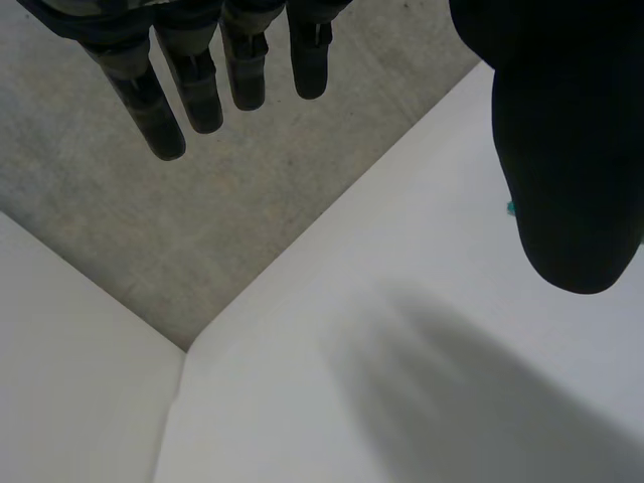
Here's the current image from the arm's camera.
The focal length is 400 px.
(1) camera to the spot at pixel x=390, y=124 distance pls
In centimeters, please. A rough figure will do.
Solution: It's roughly 67 centimeters from the lens.
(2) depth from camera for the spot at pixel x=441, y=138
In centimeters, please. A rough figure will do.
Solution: 53 centimeters, roughly.
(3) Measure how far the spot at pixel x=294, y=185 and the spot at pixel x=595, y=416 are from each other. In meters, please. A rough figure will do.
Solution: About 0.55 meters, straight-line.
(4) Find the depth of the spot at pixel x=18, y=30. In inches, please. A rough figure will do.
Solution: Its depth is about 21 inches.
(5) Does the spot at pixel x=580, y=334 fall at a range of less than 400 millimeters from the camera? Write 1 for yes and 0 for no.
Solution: 1
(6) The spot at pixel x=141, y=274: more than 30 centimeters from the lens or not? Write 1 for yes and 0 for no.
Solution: 1
